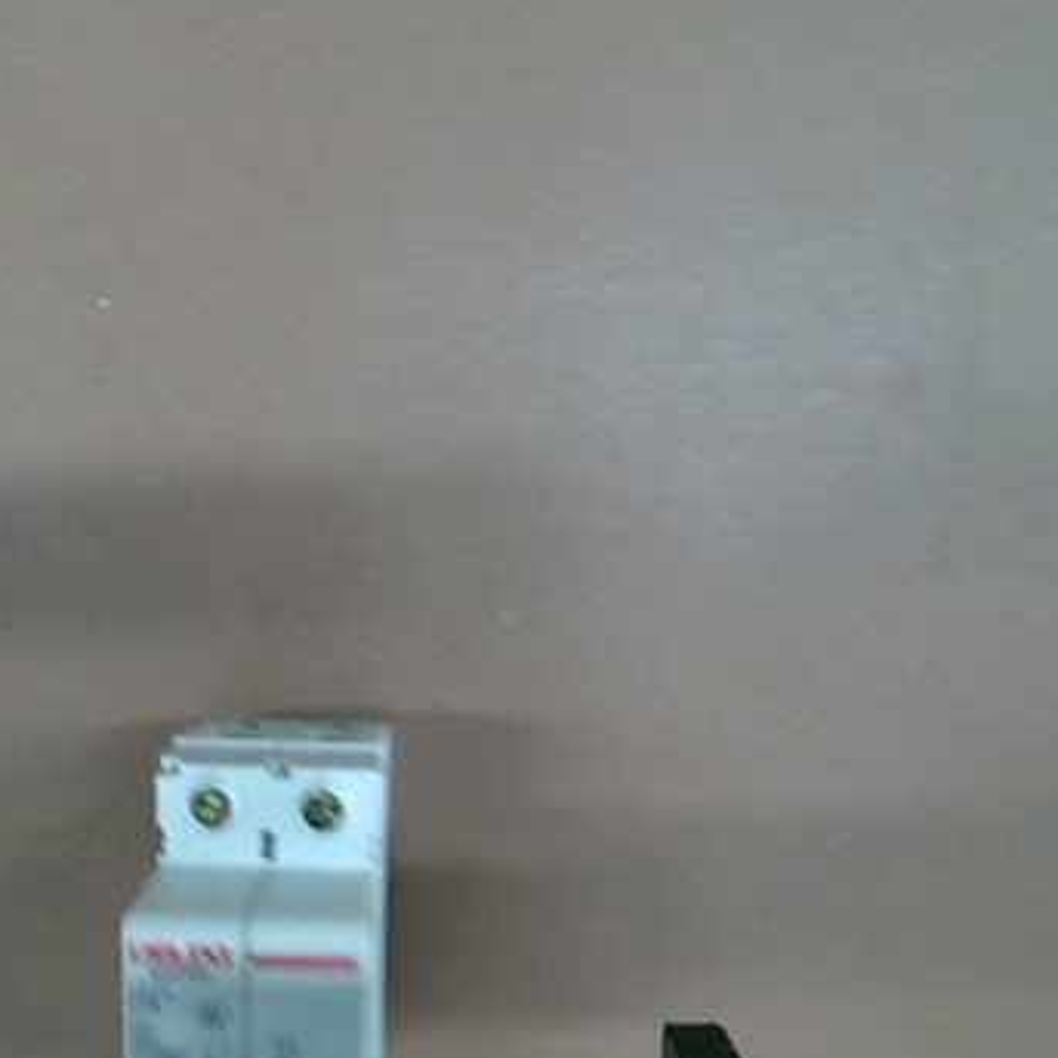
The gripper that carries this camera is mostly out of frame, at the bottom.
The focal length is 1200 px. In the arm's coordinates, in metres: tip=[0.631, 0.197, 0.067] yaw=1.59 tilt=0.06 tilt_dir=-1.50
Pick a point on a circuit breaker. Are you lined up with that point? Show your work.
Circuit breaker: pixel (257, 976)
Where the gripper would land: (319, 1015)
Offset right in the picture ≈ -0.009 m
Offset up in the picture ≈ 0.006 m
Picture right, in the arm's axes = (cos(yaw), sin(yaw)) = (cos(1.59), sin(1.59)) = (-0.019, 1.000)
Picture up, in the arm's axes = (-sin(yaw), cos(yaw)) = (-1.000, -0.019)
Move = offset right * picture right + offset up * picture up = -0.009 * (-0.019, 1.000) + 0.006 * (-1.000, -0.019) = (-0.006, -0.009) m
New position = tip + move = (0.631, 0.197) + (-0.006, -0.009) = (0.625, 0.188) m
Length of the move = sqrt((-0.006)^2 + (-0.009)^2) = 0.011 m
Lined up (within 0.02 m)? 0.011 < 0.02, so yes
